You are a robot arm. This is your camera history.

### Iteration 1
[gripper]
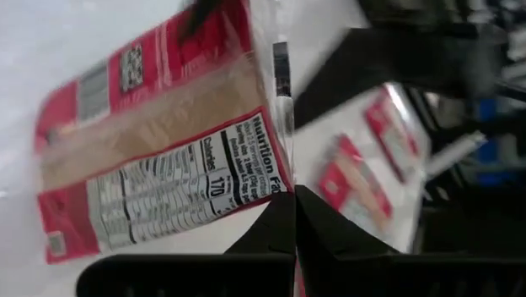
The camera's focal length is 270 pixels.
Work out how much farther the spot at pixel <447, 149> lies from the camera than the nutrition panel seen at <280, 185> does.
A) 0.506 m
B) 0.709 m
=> A

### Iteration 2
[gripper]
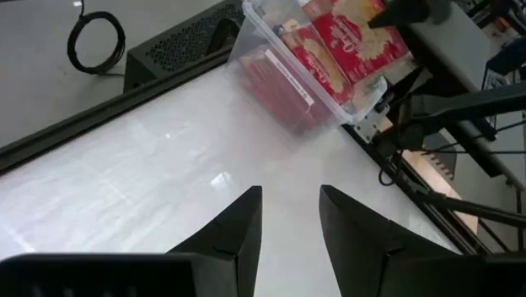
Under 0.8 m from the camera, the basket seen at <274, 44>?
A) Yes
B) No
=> A
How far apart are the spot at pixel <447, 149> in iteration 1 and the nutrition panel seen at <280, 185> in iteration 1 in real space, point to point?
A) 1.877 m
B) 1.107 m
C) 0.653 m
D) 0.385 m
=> C
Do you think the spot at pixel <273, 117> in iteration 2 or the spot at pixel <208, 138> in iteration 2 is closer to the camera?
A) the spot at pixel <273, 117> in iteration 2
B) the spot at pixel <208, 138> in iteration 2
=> B

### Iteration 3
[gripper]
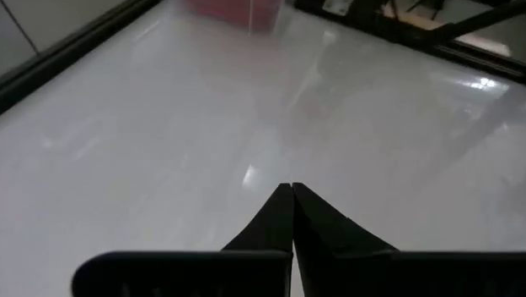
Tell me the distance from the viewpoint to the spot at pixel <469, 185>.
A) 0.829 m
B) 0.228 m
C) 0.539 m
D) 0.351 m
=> D
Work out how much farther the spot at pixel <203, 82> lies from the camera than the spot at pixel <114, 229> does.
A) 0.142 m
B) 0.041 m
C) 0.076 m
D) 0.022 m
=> A
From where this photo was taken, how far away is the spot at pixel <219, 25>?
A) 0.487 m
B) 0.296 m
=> A
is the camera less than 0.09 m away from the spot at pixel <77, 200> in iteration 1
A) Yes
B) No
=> B
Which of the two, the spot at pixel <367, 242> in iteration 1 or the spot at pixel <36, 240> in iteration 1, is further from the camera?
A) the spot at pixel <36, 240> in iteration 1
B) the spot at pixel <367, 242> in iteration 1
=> A
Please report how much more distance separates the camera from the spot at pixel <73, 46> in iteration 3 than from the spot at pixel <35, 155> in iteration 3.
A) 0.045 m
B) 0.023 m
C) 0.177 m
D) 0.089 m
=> D
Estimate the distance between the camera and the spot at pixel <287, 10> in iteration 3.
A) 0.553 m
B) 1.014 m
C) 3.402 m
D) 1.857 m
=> A
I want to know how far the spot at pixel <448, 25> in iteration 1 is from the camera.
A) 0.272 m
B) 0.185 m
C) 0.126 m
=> C
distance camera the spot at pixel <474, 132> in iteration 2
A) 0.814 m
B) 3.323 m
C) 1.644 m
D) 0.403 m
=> A
